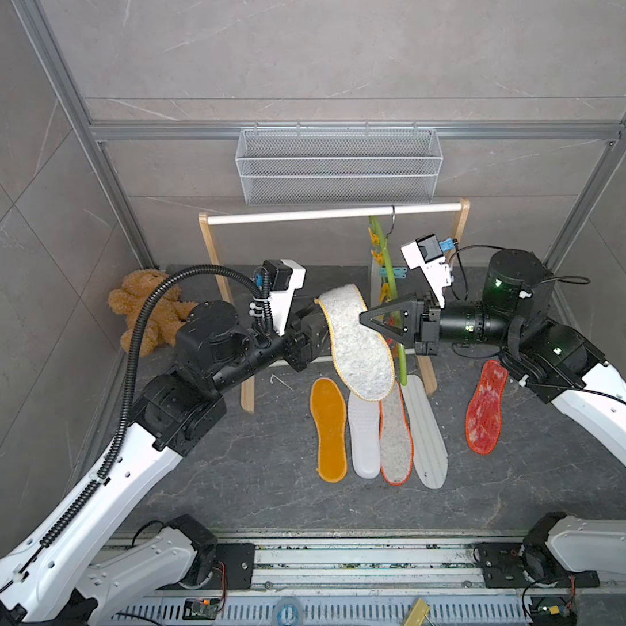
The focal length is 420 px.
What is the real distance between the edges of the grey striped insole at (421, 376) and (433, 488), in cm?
24.1
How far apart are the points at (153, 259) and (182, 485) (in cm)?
67.1
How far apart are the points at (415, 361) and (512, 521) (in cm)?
38.4
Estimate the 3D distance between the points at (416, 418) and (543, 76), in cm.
77.0
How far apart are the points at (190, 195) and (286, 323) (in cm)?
69.0
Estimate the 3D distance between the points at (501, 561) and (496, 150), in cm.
86.4
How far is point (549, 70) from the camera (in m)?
0.85
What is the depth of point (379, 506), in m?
0.82
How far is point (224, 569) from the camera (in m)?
0.74
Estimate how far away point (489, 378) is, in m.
0.99
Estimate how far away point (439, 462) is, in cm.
87.0
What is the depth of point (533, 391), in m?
0.50
